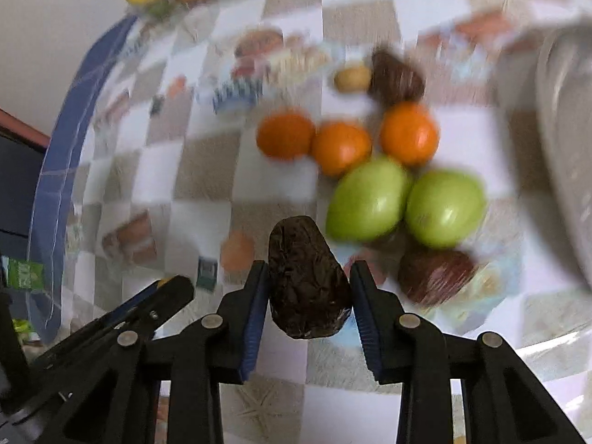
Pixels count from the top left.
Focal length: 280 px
Is the dark wrinkled fruit at (309, 286) located up or down from the small tan fruit at (355, 78), as seen in the picture? Answer: Down.
Does the dark wrinkled fruit at (309, 286) measure under 5 cm across? Answer: Yes.
For the dark wrinkled fruit at (309, 286) to reach the small tan fruit at (355, 78), which depth direction relative to the camera is needed: farther or closer? Answer: Farther.
